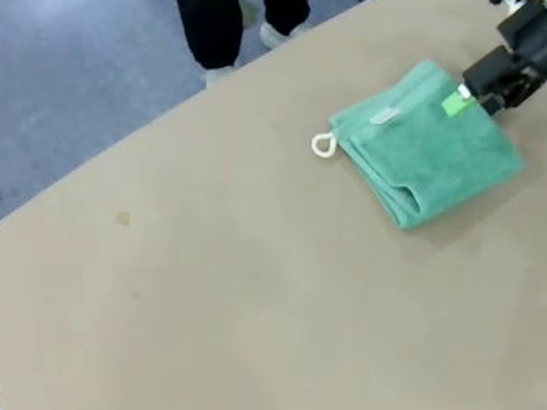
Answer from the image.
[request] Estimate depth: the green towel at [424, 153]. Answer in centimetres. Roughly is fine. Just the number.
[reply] 73
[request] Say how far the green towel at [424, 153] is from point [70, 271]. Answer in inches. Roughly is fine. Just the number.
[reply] 18
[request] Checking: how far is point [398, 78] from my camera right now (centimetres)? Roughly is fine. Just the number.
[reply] 80
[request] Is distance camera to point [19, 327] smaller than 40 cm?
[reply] no
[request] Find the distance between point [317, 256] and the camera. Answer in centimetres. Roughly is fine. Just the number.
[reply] 72
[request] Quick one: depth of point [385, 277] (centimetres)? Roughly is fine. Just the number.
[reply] 70
